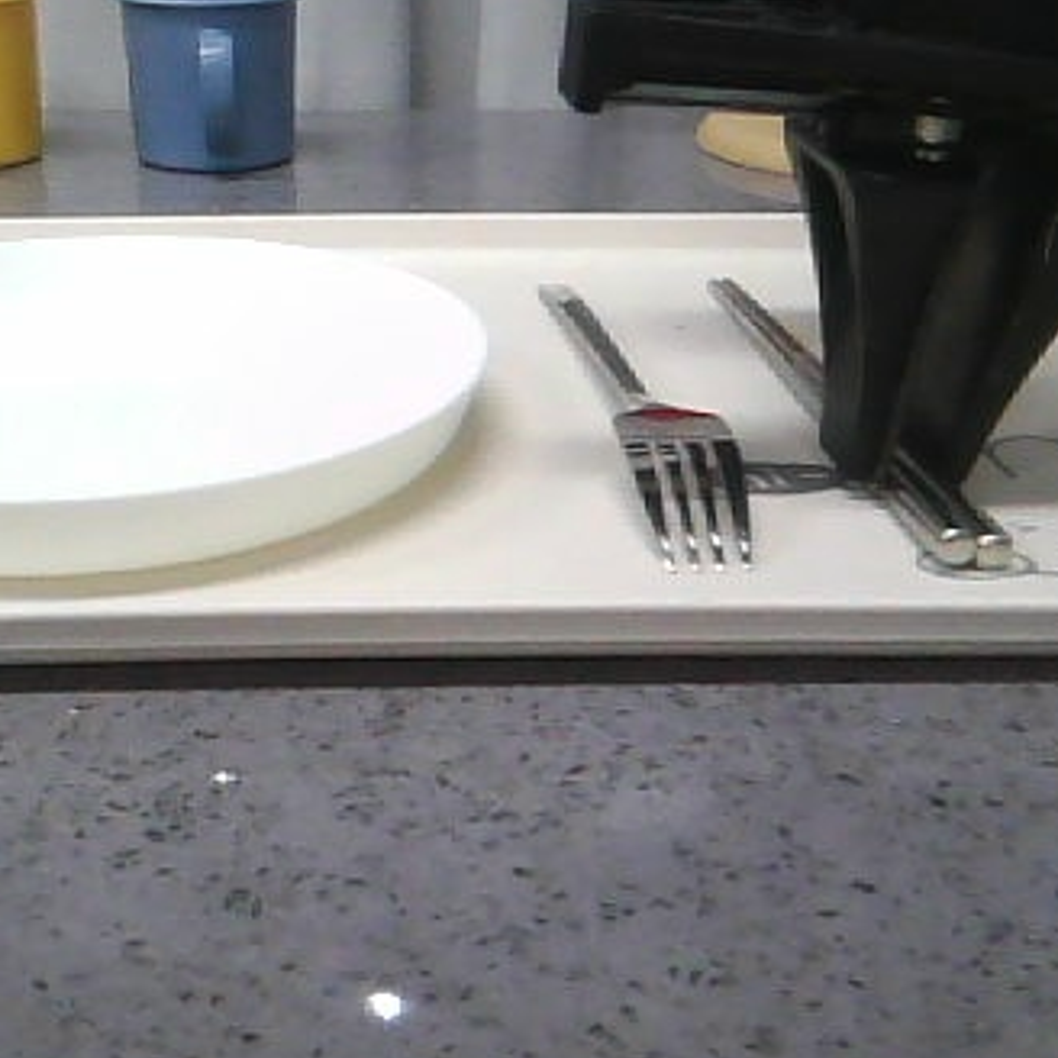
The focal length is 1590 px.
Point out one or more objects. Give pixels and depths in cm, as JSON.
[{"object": "blue enamel mug", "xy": [211, 62], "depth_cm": 60.0}]
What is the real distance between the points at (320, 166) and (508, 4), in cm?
11.7
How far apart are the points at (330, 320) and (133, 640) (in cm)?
18.4
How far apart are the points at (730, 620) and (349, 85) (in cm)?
56.0
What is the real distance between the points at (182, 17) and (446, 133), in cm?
25.0
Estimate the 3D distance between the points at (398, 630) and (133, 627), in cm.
4.3
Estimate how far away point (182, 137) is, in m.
0.629
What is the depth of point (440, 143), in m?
0.836
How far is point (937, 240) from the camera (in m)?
0.294
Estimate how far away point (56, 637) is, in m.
0.260
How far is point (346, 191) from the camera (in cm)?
78.5
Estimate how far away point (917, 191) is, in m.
0.288
